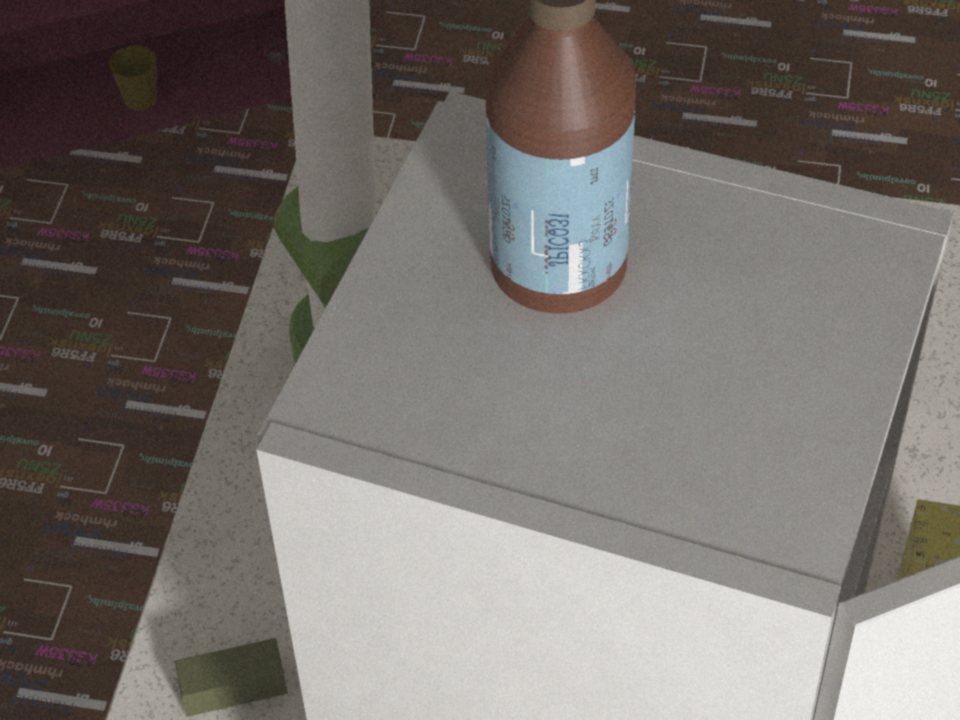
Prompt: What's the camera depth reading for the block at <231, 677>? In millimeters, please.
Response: 1475

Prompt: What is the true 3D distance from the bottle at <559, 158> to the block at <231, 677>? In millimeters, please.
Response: 689

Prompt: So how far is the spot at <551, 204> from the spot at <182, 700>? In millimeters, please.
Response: 674

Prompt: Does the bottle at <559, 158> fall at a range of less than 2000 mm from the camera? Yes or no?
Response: Yes

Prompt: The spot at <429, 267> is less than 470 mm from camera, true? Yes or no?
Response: No

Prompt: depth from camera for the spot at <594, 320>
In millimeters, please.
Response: 987

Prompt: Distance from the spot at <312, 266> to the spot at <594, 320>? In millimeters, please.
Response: 610

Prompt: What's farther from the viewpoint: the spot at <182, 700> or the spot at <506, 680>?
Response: spot at <182, 700>

